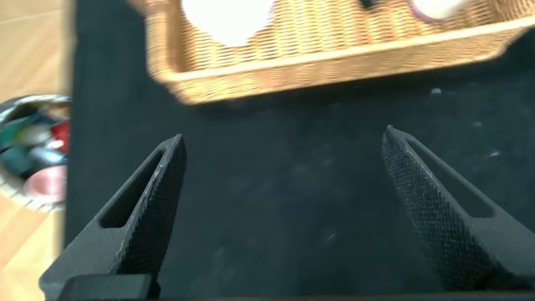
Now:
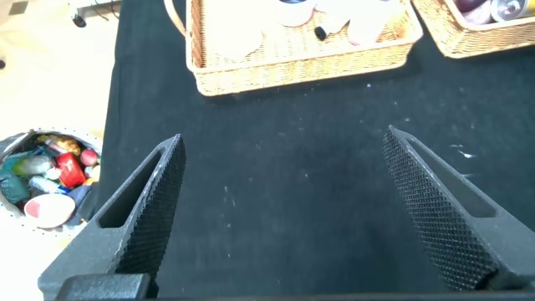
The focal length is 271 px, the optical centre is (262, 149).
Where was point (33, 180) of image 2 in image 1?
[33, 151]
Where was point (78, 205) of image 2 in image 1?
hidden
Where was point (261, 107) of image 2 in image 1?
[270, 122]
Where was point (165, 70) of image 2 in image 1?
[137, 58]
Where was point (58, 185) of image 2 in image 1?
[60, 156]
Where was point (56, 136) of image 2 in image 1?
[50, 104]
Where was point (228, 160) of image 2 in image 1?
[223, 205]
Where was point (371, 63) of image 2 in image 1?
[447, 57]
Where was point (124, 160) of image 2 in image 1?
[89, 197]
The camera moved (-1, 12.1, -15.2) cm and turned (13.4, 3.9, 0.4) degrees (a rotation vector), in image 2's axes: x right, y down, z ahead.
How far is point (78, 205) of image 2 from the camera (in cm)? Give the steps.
Same point in image 1: hidden, so can't triangulate
Estimated depth ≈ 107.2 cm
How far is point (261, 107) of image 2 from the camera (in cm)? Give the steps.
Same point in image 1: (270, 122)
Lens distortion: small
Corrected for the turn = (270, 122) rotated by (-13.4, -3.9, -0.4) degrees = (251, 186)
Parallax in y = 186 − 107 = 79 px
Pixels from centre = 186 − 149 = 37 px
Depth = (focal length × move down − pixels from centre × move ahead) / parallax = (271 × 12.1 − 37 × (-15.2)) / 79 = (3279.1 − (-562.4)) / 79 = 3841.5 / 79 = 48.6 cm
